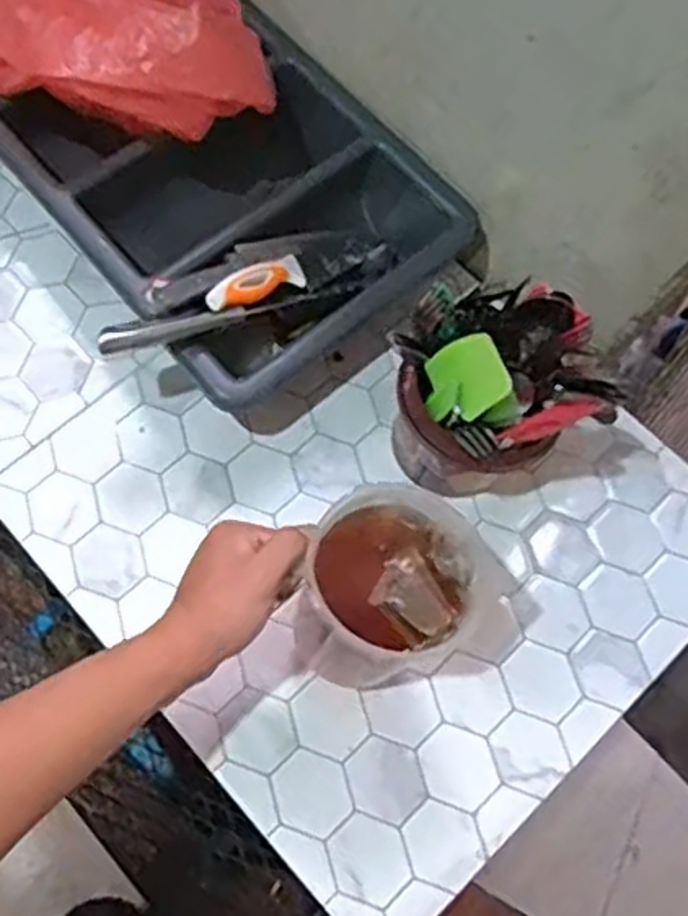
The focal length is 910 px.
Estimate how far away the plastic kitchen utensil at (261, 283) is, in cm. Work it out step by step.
Edges: (205, 301), (302, 269)
Real span ~ 8.6 cm
Span in the image = sqrt((302 - 205)**2 + (301 - 269)**2) = 102 px
Distance = focal length * real span / span in the image = 910 * 8.6 / 102 = 76.7 cm
